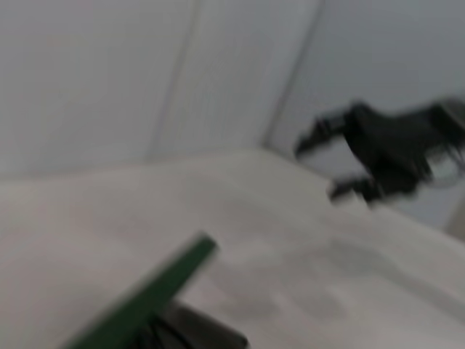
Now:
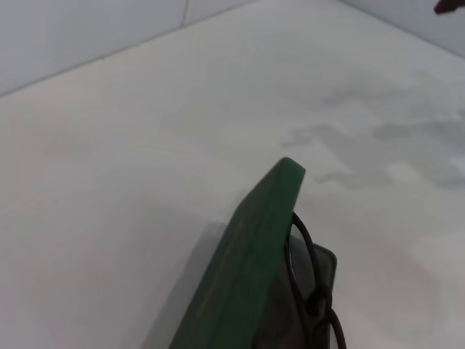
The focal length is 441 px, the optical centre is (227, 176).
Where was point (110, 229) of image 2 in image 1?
[29, 292]
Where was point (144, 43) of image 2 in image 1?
[107, 161]
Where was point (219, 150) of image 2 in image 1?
[156, 245]
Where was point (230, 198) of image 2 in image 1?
hidden
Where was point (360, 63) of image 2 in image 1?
[303, 201]
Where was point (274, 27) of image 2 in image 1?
[229, 167]
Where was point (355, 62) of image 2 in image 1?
[299, 199]
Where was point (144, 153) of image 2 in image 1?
[82, 238]
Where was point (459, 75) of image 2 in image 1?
[396, 222]
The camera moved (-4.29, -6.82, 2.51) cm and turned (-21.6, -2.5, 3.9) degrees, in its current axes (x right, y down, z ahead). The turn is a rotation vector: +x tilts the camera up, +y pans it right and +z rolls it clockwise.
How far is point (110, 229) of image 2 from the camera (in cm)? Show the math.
In image 1: (29, 292)
Lens distortion: small
Without the rotation = (29, 292) rotated by (21.6, 2.5, -3.9) degrees = (60, 134)
Parallax in y = 134 − 229 = -95 px
Pixels from centre = 134 − 176 = -42 px
Depth = (focal length × move down − pixels from centre × move ahead) ÷ parallax = (441 × (-6.82) − (-42) × 2.51) ÷ (-95) = (-3007.62 − (-105.42)) ÷ (-95) = -2902.2 ÷ (-95) = 30.5 cm
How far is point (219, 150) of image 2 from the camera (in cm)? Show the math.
In image 1: (156, 245)
Lens distortion: small
Without the rotation = (156, 245) rotated by (21.6, 2.5, -3.9) degrees = (174, 81)
Parallax in y = 81 − 150 = -69 px
Pixels from centre = 81 − 176 = -95 px
Depth = (focal length × move down − pixels from centre × move ahead) ÷ parallax = (441 × (-6.82) − (-95) × 2.51) ÷ (-69) = (-3007.62 − (-238.45)) ÷ (-69) = -2769.17 ÷ (-69) = 40.1 cm
